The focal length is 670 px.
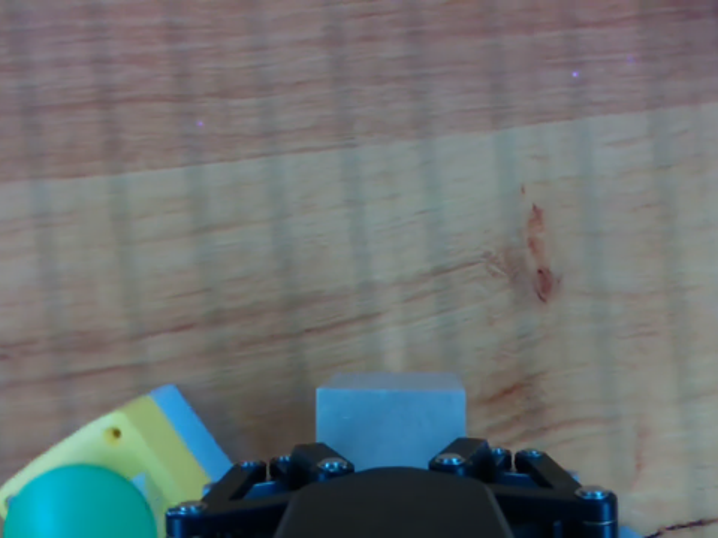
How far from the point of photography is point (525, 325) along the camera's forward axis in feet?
1.14

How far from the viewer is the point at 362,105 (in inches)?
13.80

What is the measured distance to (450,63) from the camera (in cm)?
34.8

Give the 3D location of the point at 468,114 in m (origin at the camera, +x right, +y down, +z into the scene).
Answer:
(0.057, -0.080, 0.348)

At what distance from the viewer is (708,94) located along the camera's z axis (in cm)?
34.2

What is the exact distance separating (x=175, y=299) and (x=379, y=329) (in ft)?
0.35

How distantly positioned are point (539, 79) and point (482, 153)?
47mm

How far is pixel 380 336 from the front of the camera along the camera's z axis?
0.35 metres

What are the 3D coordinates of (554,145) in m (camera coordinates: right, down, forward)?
(0.101, -0.064, 0.346)

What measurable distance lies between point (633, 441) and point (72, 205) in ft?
1.03

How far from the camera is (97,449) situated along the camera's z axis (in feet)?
0.95

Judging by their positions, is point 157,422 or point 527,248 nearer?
point 157,422

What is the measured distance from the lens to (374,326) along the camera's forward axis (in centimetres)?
35.1

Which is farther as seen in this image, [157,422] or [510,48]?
[510,48]

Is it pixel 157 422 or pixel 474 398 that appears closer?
pixel 157 422

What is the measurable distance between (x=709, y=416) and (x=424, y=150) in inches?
8.01

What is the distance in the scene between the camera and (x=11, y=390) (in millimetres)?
360

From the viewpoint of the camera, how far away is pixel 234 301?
35.5cm

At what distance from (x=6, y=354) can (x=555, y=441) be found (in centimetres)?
28.8

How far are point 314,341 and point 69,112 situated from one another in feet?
0.56

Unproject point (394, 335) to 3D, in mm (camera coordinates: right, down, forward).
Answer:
(18, 35, 351)
